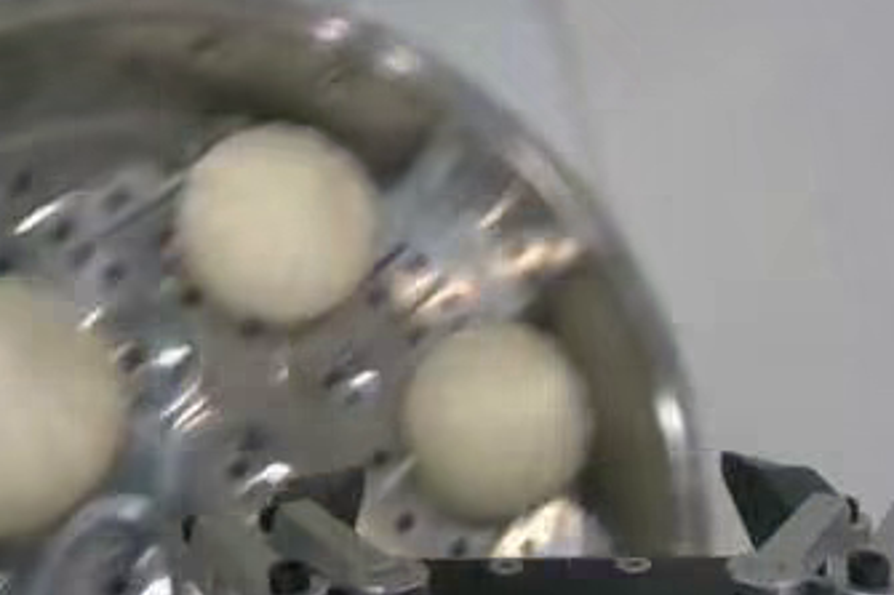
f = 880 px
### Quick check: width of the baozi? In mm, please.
70

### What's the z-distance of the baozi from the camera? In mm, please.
322

